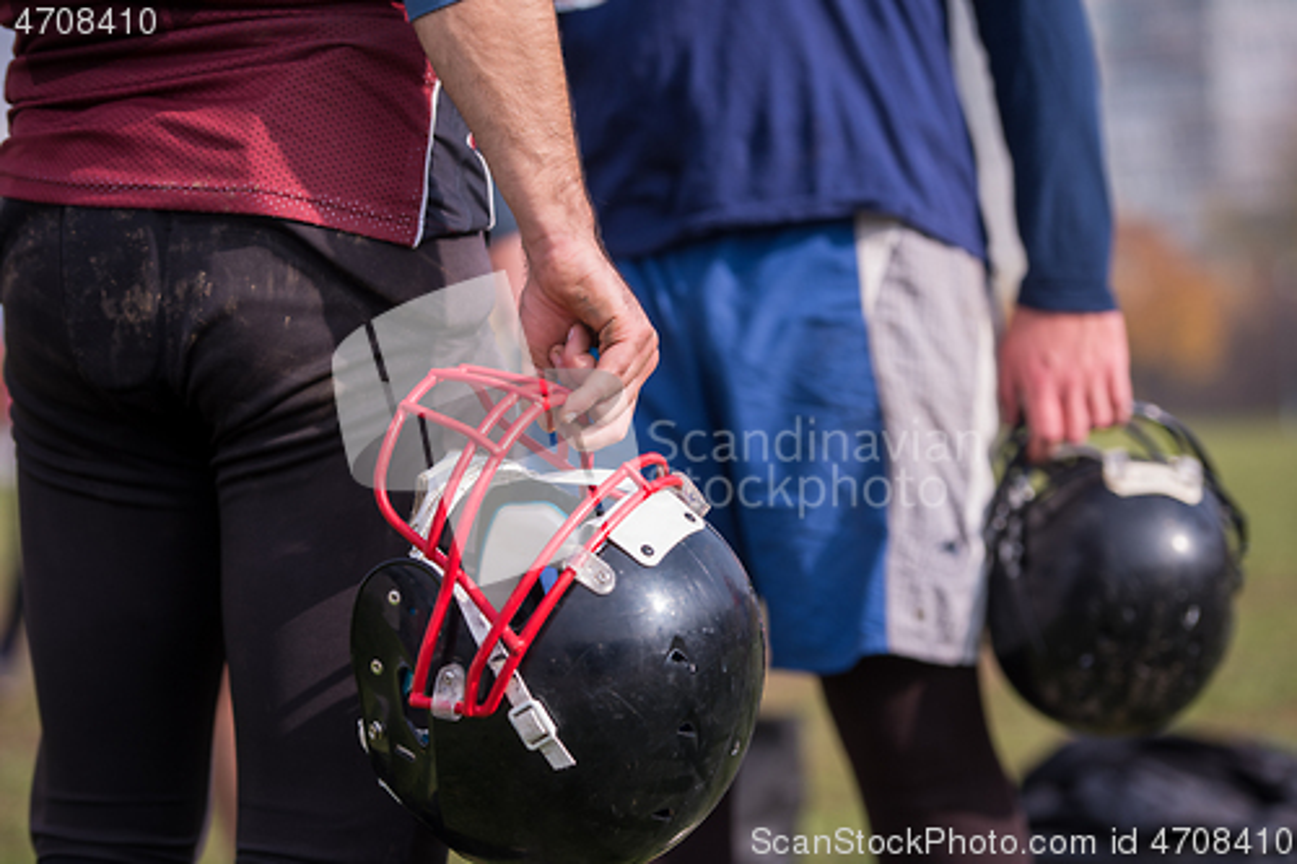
> How far does the camera sit from pixel (826, 600)? Report lengths in centimetres.
~156 cm
> How far does pixel (880, 649) sit from pixel (66, 382)? Report lengths in centimetres.
~68 cm
> nearer the camera? the black football helmet at (1114, 574) or the helmet chin strap
the helmet chin strap
> What's the spatial distance between the black football helmet at (1114, 574) and the helmet chin strap at (478, 626)? Report lengths in centimetres.
~68 cm
